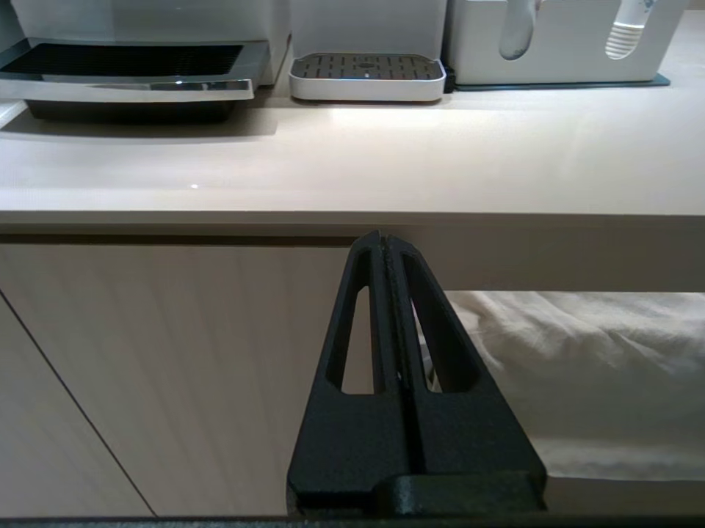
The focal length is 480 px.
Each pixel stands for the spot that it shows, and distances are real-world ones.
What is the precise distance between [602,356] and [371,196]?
0.53 m

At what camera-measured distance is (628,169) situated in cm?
48.0

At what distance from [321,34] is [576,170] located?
0.36 m

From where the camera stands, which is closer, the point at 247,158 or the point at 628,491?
the point at 247,158

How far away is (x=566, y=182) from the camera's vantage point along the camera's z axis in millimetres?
459

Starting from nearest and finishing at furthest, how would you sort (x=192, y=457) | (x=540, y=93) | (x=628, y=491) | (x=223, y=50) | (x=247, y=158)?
(x=247, y=158) → (x=223, y=50) → (x=540, y=93) → (x=192, y=457) → (x=628, y=491)

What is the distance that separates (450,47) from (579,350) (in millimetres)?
487

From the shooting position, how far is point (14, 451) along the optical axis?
71.2cm

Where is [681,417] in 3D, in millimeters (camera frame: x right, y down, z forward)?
(524, 246, 771)

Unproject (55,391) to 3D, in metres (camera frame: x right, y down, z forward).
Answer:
(-0.377, 0.162, 0.593)

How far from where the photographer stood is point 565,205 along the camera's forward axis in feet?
1.42

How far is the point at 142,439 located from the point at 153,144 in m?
0.43

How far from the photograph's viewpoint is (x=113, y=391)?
59.1 cm

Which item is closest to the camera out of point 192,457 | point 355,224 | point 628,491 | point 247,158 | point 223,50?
point 355,224

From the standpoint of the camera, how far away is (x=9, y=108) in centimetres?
56.1

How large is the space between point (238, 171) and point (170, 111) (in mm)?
140

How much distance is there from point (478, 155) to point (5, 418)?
2.310 ft

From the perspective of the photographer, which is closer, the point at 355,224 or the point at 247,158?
the point at 355,224

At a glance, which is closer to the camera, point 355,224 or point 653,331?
point 355,224

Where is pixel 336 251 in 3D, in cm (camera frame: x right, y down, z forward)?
(-1.5, -1.2, 43.7)

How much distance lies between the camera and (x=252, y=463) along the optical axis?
72.5 centimetres

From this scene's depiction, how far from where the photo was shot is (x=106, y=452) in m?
0.71

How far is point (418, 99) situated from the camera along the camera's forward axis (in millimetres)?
581
